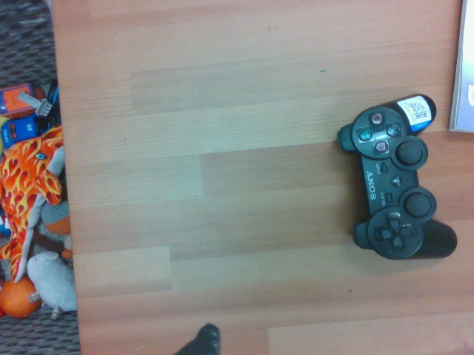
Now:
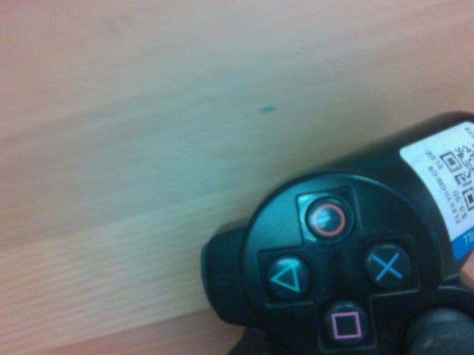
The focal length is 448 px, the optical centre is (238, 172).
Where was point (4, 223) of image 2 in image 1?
[201, 103]
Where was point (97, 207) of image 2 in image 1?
[240, 102]
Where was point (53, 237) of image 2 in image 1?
[220, 112]
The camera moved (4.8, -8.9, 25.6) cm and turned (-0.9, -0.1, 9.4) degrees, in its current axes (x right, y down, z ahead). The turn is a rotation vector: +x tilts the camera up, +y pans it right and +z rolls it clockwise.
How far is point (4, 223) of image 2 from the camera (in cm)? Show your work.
In image 1: (201, 103)
Lens distortion: small
With the camera's turn undone = (201, 103) rotated by (0.9, 0.1, -9.4) degrees = (190, 103)
Disparity in x = 190 - 4 = 186 px
Pixels from centre = 190 - 238 = -48 px
Depth = (focal length * move right - pixels from centre * move ahead) / disparity = (448 * 4.8 - (-48) * 25.6) / 186 = (2150.4 - (-1228.8)) / 186 = 3379.2 / 186 = 18.2 cm
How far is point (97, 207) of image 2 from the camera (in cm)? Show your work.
In image 1: (240, 102)
Lens distortion: small
With the camera's turn undone = (240, 102) rotated by (0.9, 0.1, -9.4) degrees = (229, 95)
Disparity in x = 229 - 97 = 132 px
Pixels from centre = 229 - 238 = -9 px
Depth = (focal length * move right - pixels from centre * move ahead) / disparity = (448 * 4.8 - (-9) * 25.6) / 132 = (2150.4 - (-230.4)) / 132 = 2380.8 / 132 = 18.0 cm
